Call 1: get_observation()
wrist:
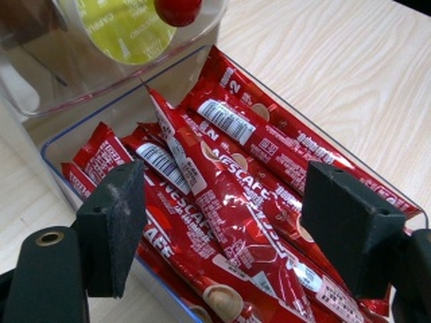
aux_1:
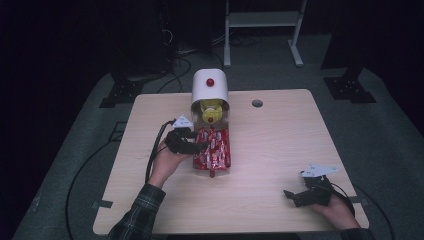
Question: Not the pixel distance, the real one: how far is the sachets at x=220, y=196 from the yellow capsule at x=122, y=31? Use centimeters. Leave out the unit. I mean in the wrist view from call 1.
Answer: 8

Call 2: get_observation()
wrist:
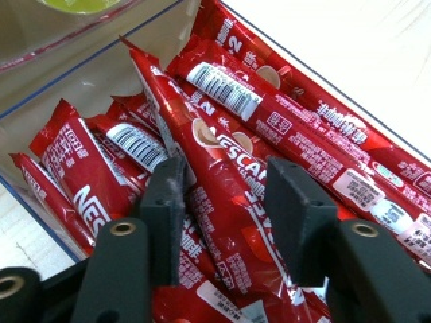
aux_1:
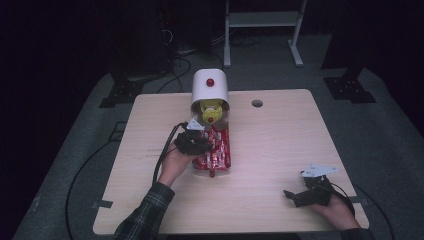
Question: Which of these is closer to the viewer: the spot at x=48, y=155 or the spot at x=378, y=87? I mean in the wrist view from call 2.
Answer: spot at x=48, y=155

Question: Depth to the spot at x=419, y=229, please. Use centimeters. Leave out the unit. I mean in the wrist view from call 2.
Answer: 11

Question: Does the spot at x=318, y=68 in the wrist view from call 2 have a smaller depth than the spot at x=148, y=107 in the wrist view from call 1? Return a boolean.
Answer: False

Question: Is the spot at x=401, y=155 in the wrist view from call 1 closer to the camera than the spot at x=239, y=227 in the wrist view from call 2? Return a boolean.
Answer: False

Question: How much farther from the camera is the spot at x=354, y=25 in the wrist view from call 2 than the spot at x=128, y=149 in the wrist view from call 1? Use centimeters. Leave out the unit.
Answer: 12

